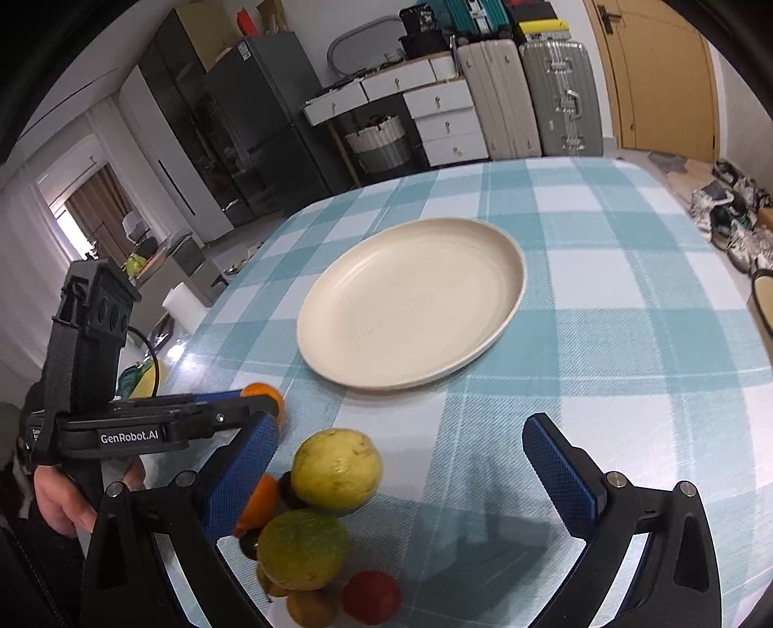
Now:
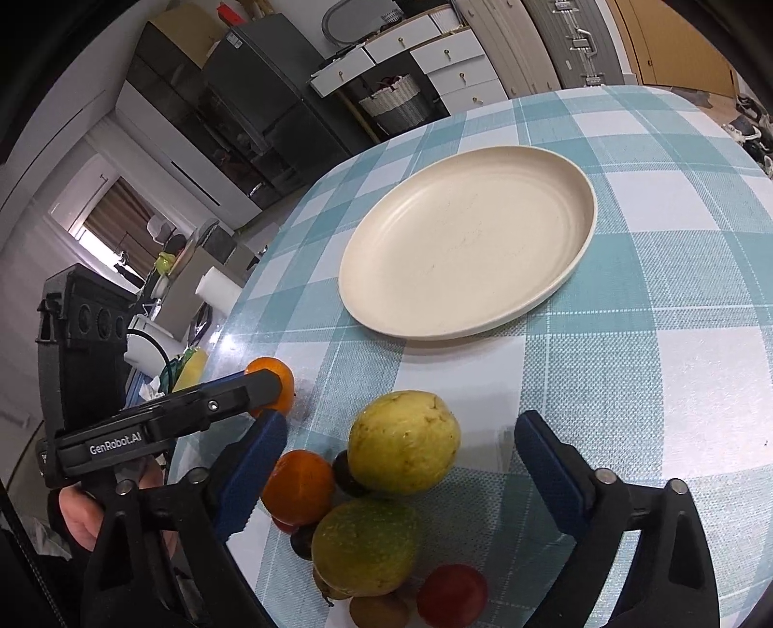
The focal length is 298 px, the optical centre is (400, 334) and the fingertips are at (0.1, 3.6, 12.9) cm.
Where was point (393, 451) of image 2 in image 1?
[326, 474]
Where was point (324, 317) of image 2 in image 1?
[281, 354]
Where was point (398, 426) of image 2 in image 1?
[332, 455]
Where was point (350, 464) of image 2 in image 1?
[292, 482]
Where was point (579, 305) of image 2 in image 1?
[496, 370]
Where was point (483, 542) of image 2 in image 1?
[398, 556]
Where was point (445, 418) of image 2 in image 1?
[369, 452]
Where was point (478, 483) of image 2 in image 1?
[395, 507]
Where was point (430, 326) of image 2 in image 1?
[369, 377]
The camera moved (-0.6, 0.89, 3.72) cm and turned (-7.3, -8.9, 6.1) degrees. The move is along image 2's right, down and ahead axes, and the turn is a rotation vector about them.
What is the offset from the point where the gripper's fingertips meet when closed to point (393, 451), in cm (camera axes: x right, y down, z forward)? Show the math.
Match in image 1: (326, 474)
Lens distortion: too large to triangulate
Depth by eye ≈ 11.4 cm
Right of the camera ≈ -0.3 cm
Down from the camera ≈ 4.8 cm
From the fingertips = (right, down, depth) - fingertips = (-0.3, 4.8, 11.4) - (0.1, 3.6, 12.9) = (-0.4, 1.2, -1.5) cm
Is that point where the fingertips would close? yes
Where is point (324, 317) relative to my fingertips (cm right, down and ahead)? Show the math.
Match in image 1: (281, 354)
Lens distortion: small
Corrected for the turn = (281, 354) rotated by (7.3, 8.9, -6.1) degrees = (333, 325)
Parallax in x = 333 - 324 = 9 px, too small to triangulate
Depth by eye ≈ 26.7 cm
Right of the camera ≈ -7.0 cm
Down from the camera ≈ -1.6 cm
From the fingertips = (right, down, depth) - fingertips = (-7.0, -1.6, 26.7) - (0.1, 3.6, 12.9) = (-7.1, -5.2, 13.8) cm
Is that point where the fingertips would close? no
